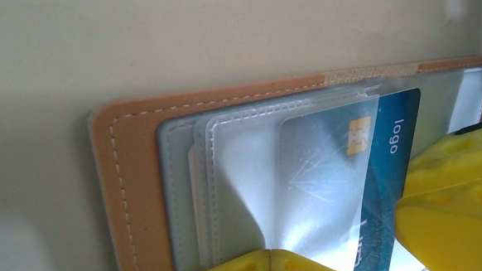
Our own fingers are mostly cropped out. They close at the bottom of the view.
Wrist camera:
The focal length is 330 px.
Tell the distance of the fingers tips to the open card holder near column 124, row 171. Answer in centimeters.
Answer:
around 4.9 cm
